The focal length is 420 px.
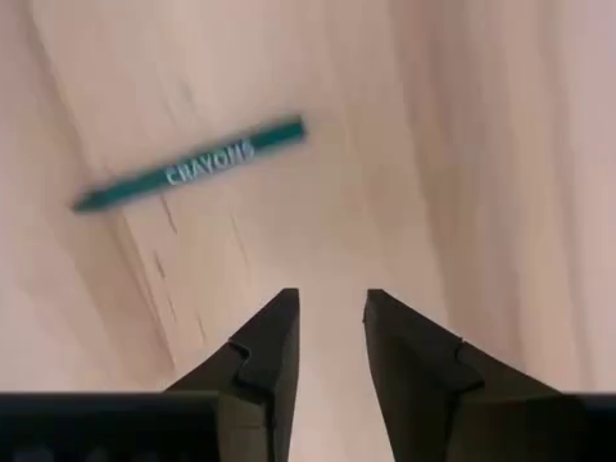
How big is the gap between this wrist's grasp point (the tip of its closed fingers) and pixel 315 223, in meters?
0.042

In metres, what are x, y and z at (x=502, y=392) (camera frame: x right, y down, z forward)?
(0.028, 0.023, 0.060)

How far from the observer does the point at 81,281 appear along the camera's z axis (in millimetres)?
150

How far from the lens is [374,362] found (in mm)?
99

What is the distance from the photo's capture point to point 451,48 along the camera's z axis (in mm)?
131

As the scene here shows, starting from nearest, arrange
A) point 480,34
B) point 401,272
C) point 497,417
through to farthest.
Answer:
point 497,417 → point 480,34 → point 401,272

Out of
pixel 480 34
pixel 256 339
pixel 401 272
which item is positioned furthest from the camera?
pixel 401 272

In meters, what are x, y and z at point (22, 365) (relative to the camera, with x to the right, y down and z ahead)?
(-0.112, 0.053, 0.158)

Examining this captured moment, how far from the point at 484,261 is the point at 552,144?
0.045 m

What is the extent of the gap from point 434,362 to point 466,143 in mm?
92

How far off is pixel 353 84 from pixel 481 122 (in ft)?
0.144

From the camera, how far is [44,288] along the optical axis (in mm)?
150

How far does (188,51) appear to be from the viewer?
0.130 m

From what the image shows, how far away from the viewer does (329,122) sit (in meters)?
0.137

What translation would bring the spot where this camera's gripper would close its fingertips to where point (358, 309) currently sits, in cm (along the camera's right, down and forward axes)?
(1.1, 1.0, 4.5)

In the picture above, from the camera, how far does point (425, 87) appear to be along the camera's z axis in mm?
134

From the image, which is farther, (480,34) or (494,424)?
(480,34)

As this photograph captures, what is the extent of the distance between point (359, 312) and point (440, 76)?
3.35 inches

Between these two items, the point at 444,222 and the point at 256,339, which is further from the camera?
the point at 444,222

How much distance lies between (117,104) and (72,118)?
0.016 metres

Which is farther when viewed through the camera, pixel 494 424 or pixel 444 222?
pixel 444 222

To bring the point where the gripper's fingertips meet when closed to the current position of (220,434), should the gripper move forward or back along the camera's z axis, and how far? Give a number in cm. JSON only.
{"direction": "back", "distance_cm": 7.4}

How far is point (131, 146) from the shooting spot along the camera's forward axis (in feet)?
0.451

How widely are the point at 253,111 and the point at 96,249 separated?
0.075 metres

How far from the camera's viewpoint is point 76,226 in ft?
0.473

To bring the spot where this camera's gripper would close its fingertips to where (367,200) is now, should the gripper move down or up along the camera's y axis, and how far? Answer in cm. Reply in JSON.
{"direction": "up", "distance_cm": 2.9}

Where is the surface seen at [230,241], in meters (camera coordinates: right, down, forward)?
(-0.027, 0.004, 0.147)
